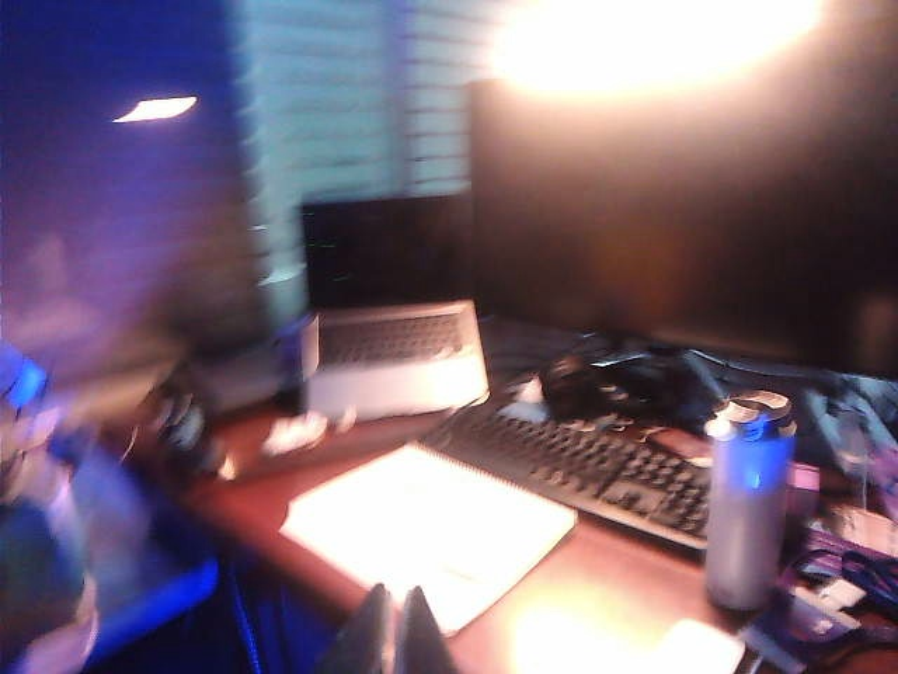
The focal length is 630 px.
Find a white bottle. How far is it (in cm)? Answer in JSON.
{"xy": [752, 428], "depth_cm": 56.6}
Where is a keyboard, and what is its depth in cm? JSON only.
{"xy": [625, 480], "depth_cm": 79.7}
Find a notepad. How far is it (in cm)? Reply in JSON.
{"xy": [413, 518], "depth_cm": 78.0}
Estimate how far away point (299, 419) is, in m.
1.070
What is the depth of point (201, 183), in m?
1.219
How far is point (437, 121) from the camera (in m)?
1.449
